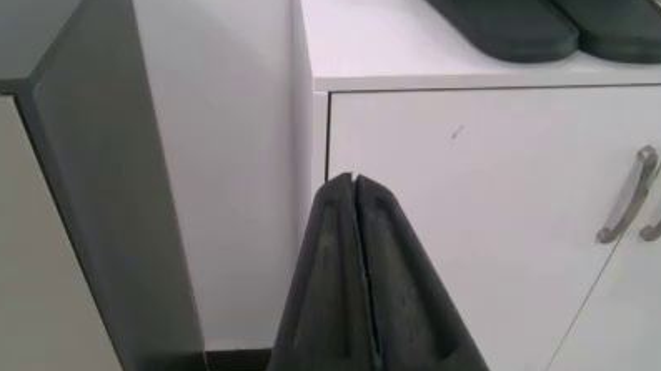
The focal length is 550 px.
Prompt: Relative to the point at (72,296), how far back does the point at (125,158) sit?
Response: 10.1 cm.

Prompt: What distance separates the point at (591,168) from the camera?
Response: 45.5 cm.

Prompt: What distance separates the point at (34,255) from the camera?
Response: 48.6 cm.

